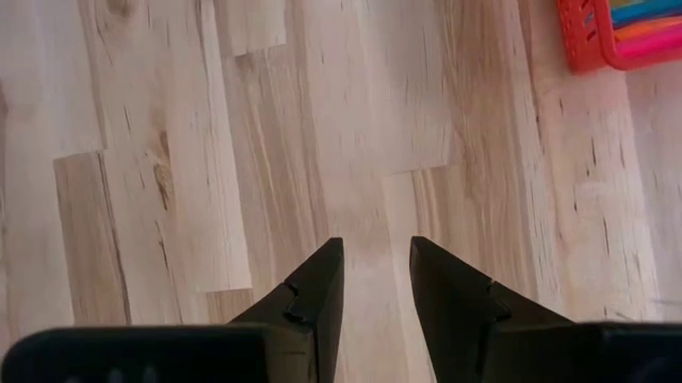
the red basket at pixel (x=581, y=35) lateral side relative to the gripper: Right
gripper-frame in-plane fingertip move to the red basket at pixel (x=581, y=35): Right 10.0cm; up 6.9cm
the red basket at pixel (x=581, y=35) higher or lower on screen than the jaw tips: Higher
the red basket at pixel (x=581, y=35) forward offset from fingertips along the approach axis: 8.3cm
